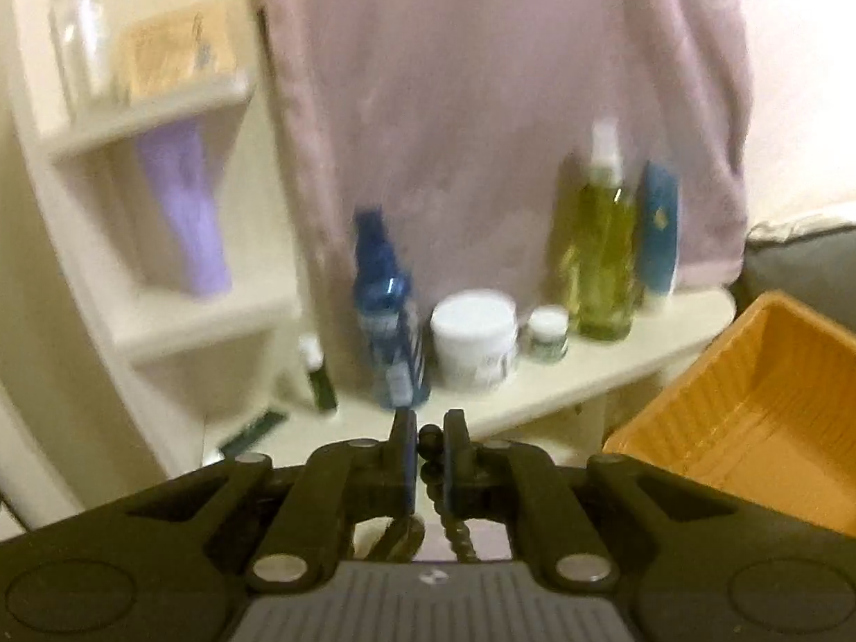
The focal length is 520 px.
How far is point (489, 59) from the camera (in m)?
0.322
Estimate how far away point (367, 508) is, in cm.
9.5
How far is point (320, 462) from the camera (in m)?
0.093
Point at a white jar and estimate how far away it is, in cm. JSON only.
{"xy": [474, 328], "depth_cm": 36.0}
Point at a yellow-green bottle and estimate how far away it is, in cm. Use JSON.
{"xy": [601, 297], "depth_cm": 39.0}
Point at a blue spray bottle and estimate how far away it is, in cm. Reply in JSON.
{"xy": [382, 288], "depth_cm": 33.2}
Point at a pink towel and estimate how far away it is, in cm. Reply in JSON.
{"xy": [459, 10], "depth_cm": 30.2}
